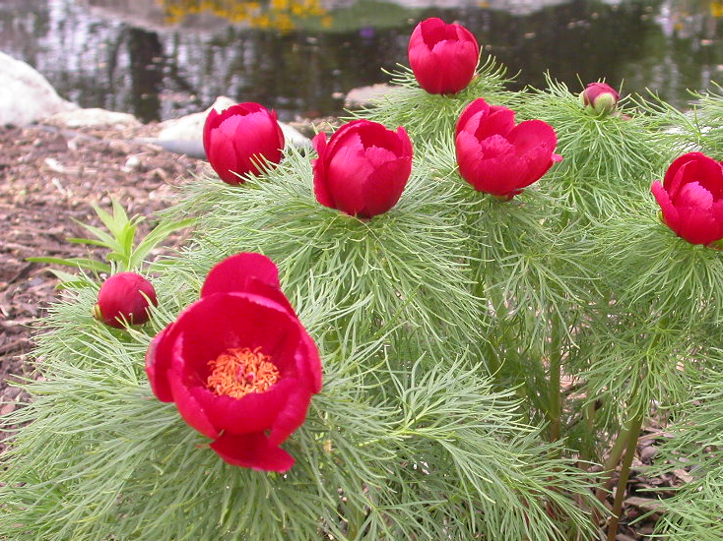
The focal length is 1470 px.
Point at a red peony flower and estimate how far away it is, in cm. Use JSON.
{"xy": [238, 364], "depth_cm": 79.8}
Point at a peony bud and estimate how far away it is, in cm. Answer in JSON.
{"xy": [502, 150], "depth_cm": 96.3}
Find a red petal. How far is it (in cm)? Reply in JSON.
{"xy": [246, 278], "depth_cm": 81.0}
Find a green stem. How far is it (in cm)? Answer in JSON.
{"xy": [623, 481], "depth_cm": 113.5}
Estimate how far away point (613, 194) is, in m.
1.086
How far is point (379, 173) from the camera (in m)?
0.921
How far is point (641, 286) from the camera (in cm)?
101.7
